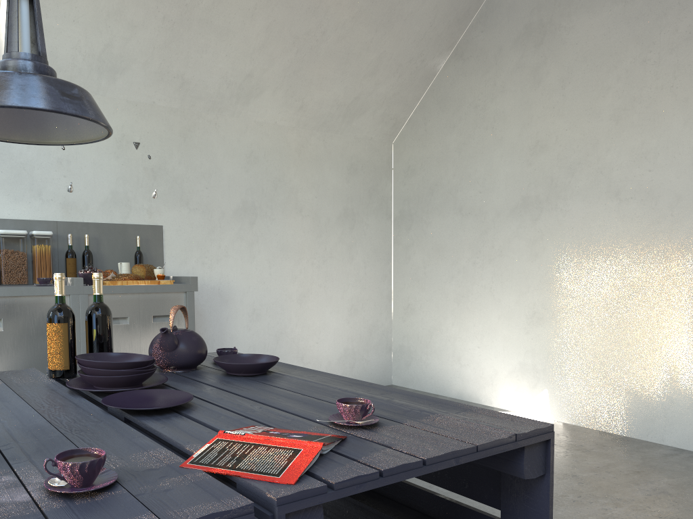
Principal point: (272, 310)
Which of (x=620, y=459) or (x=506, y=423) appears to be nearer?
(x=506, y=423)

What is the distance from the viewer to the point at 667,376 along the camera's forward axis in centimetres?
382

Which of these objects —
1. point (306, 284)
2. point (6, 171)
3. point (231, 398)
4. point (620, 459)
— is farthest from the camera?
point (306, 284)

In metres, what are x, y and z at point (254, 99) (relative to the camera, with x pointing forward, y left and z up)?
(4.67, 0.13, 1.66)

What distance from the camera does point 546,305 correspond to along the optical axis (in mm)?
4483

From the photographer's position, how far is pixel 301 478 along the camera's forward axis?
1011 millimetres

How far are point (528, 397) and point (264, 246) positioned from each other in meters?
2.42

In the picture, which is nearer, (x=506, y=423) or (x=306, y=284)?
(x=506, y=423)

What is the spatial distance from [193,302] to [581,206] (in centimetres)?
284

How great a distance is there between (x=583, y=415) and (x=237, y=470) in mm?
4013

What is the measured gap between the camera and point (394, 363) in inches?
230

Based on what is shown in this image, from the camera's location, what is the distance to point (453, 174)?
5.14 meters

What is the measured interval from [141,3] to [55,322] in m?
2.70

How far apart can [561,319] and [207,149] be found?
2960mm

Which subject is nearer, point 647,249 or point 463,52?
point 647,249

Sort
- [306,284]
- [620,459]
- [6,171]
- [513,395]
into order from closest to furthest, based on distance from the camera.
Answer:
[620,459]
[6,171]
[513,395]
[306,284]

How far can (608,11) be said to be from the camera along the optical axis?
401cm

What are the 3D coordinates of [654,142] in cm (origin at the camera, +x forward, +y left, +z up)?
(381, -247, 108)

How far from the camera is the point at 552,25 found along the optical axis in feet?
14.2

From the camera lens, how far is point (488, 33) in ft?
15.7

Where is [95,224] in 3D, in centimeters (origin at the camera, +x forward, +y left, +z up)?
(415, 124, 60)

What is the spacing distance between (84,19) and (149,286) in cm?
171

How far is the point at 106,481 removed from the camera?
98cm
